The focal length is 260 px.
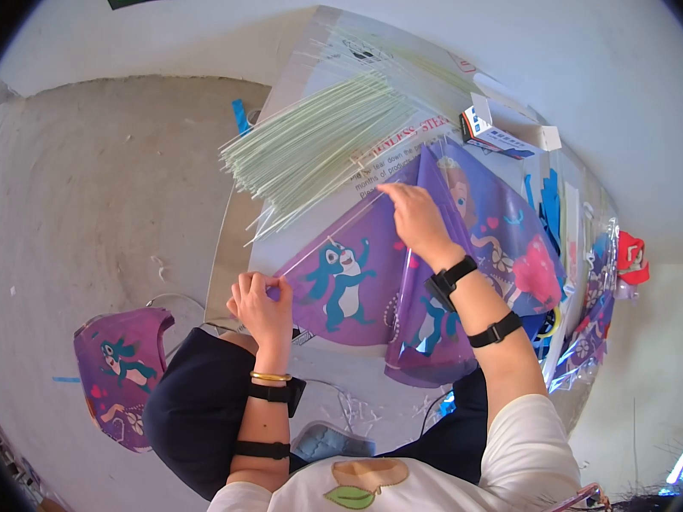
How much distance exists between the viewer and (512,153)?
521 mm

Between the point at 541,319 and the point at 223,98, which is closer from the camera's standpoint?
the point at 541,319

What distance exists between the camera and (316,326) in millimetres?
450

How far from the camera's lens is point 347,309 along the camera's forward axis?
0.463 m

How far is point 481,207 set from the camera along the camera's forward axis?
51.6 centimetres

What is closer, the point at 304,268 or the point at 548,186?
the point at 304,268

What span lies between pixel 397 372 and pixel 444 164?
0.431m

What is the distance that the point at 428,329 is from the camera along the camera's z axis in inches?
19.11

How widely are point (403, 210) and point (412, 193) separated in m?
0.034

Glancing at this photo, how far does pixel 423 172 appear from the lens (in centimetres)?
47.4

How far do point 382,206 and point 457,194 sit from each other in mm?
165

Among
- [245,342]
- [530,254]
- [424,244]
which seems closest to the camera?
[424,244]

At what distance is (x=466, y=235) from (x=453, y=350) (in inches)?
9.64

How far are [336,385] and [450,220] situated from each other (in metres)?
0.767

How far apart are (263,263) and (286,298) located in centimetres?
7.5

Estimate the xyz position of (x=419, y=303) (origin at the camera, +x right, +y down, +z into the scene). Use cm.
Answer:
(14.5, 8.9, 47.0)

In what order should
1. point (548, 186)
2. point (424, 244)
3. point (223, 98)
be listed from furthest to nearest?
point (223, 98), point (548, 186), point (424, 244)

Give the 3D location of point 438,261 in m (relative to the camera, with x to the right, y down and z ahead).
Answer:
(0.140, 0.008, 0.364)

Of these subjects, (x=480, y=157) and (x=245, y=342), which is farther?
(x=480, y=157)

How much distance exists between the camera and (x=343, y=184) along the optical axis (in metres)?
0.459

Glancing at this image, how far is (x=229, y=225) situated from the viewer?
42.3cm

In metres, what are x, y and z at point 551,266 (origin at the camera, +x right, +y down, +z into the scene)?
(0.496, 0.022, 0.475)

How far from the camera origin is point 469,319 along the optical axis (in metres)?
0.338
